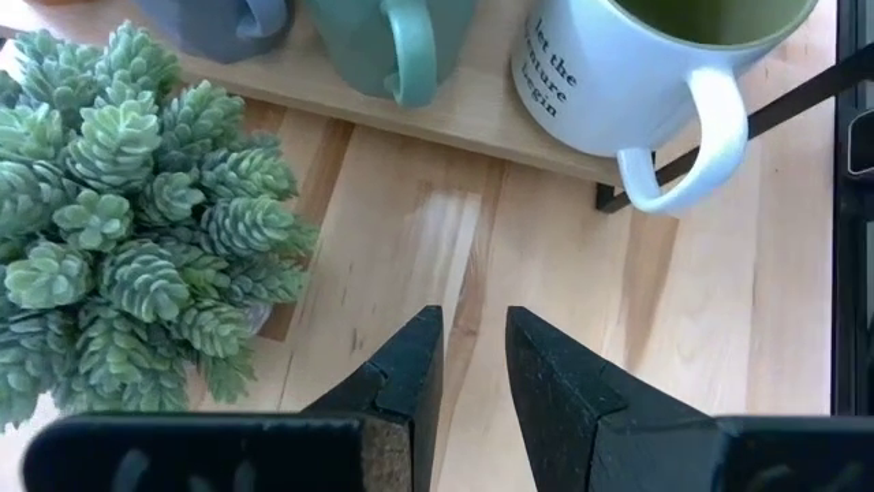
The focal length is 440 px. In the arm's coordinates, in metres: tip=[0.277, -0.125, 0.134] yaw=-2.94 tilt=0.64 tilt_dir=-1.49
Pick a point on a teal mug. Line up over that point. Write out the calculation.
Teal mug: pixel (372, 48)
Going straight down, the gripper lands at: (438, 356)
Offset right in the picture ≈ -0.035 m
Offset up in the picture ≈ 0.124 m
Picture right, in the arm's axes = (cos(yaw), sin(yaw)) = (cos(-2.94), sin(-2.94)) = (-0.980, -0.200)
Picture up, in the arm's axes = (-sin(yaw), cos(yaw)) = (0.200, -0.980)
Move = offset right × picture right + offset up × picture up = -0.035 × (-0.980, -0.200) + 0.124 × (0.200, -0.980) = (0.059, -0.115) m
Target = tip + move = (0.277, -0.125) + (0.059, -0.115) = (0.336, -0.240) m
Length of the move = √(0.059² + (-0.115)²) = 0.129 m
Already lined up (within 0.02 m)? 0.129 ≥ 0.02, so no
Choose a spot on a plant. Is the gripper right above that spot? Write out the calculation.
Plant: pixel (153, 238)
Going straight down, the gripper lands at: (438, 356)
Offset right in the picture ≈ -0.102 m
Offset up in the picture ≈ 0.033 m
Picture right, in the arm's axes = (cos(yaw), sin(yaw)) = (cos(-2.94), sin(-2.94)) = (-0.980, -0.200)
Picture up, in the arm's axes = (-sin(yaw), cos(yaw)) = (0.200, -0.980)
Move = offset right × picture right + offset up × picture up = -0.102 × (-0.980, -0.200) + 0.033 × (0.200, -0.980) = (0.107, -0.012) m
Target = tip + move = (0.277, -0.125) + (0.107, -0.012) = (0.384, -0.137) m
Length of the move = √(0.107² + (-0.012)²) = 0.108 m
Lined up (within 0.02 m)? 0.108 ≥ 0.02, so no
